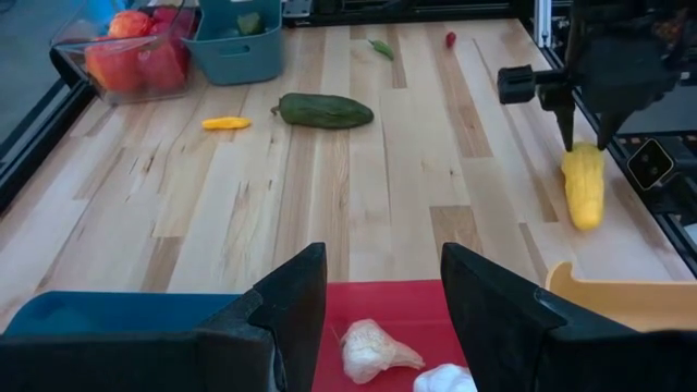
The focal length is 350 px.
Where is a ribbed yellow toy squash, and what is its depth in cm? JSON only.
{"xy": [584, 162], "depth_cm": 37.4}
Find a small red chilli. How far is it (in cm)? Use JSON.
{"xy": [451, 37], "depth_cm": 60.6}
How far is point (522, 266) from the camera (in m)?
0.34
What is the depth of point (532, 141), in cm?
44.7
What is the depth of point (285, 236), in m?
0.37
